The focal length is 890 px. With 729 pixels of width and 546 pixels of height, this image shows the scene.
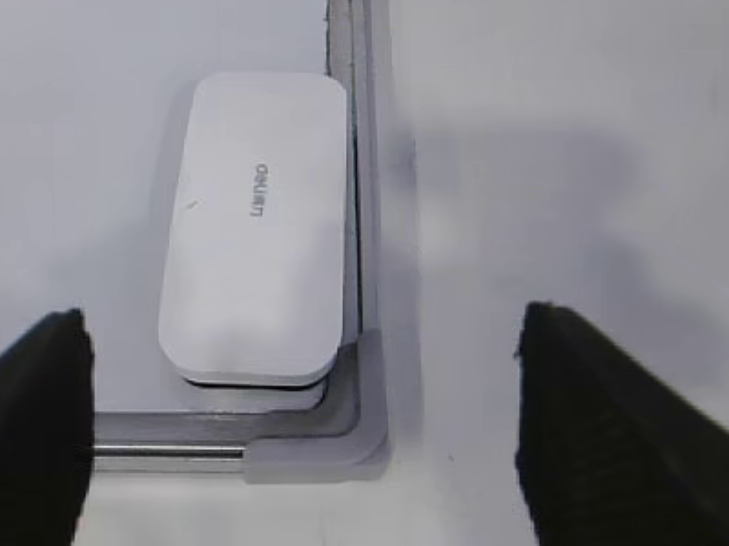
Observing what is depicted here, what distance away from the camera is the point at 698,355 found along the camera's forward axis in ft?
1.10

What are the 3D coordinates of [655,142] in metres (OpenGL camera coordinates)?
(0.123, 0.056, -0.384)

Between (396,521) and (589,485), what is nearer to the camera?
(589,485)

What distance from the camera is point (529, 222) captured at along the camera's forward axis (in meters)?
0.36

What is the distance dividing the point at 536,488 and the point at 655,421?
2.9 cm

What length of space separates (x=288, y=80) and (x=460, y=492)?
16.7cm

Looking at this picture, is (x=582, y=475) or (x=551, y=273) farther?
(x=551, y=273)

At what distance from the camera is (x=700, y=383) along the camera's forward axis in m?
0.33

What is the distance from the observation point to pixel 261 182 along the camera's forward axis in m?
0.32

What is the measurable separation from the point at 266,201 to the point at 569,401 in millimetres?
219

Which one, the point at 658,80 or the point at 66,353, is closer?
the point at 66,353

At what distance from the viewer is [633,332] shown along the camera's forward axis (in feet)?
1.11

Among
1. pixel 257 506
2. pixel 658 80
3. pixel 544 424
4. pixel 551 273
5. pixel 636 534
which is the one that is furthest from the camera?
pixel 658 80

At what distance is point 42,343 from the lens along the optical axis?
0.10 meters

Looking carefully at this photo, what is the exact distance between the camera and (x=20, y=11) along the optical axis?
39.9 cm

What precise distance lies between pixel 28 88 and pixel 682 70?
0.29m

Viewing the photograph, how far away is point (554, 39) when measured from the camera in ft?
1.35

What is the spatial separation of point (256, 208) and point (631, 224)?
15.2 centimetres

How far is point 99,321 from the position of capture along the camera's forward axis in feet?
1.06

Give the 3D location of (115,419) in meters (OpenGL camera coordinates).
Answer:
(-0.083, -0.049, -0.303)

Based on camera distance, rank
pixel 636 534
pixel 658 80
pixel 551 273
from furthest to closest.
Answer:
pixel 658 80
pixel 551 273
pixel 636 534

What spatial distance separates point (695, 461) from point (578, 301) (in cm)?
26.3

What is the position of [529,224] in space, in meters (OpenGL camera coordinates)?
(0.065, 0.019, -0.359)
